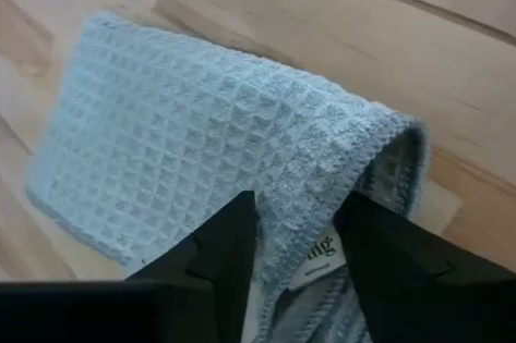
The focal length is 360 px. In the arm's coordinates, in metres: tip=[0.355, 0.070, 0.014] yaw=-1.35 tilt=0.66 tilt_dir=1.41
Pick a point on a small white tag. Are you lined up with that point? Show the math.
Small white tag: pixel (324, 260)
Where the gripper would land if it went straight down: (305, 211)
Error right in the image ~ 0.007 m
Error up in the image ~ -0.015 m
Image right, in the arm's axes = (cos(yaw), sin(yaw)) = (cos(-1.35), sin(-1.35)) = (0.219, -0.976)
Image up, in the arm's axes = (-sin(yaw), cos(yaw)) = (0.976, 0.219)
Move = error right * image right + error up * image up = 0.007 * (0.219, -0.976) + (-0.015) * (0.976, 0.219) = (-0.013, -0.010) m
Target = tip + move = (0.355, 0.070) + (-0.013, -0.010) = (0.342, 0.060) m
Distance to move = sqrt((-0.013)**2 + (-0.010)**2) = 0.016 m
Lined up (within 0.02 m)? 0.016 < 0.02, so yes
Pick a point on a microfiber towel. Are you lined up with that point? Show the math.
Microfiber towel: pixel (191, 123)
Where the gripper would land if it went straight down: (305, 211)
Error right in the image ~ -0.039 m
Error up in the image ~ 0.026 m
Image right, in the arm's axes = (cos(yaw), sin(yaw)) = (cos(-1.35), sin(-1.35)) = (0.219, -0.976)
Image up, in the arm's axes = (-sin(yaw), cos(yaw)) = (0.976, 0.219)
Move = error right * image right + error up * image up = -0.039 * (0.219, -0.976) + 0.026 * (0.976, 0.219) = (0.017, 0.044) m
Target = tip + move = (0.355, 0.070) + (0.017, 0.044) = (0.372, 0.114) m
Distance to move = sqrt(0.017**2 + 0.044**2) = 0.047 m
Lined up (within 0.02 m)? 0.047 >= 0.02, so no
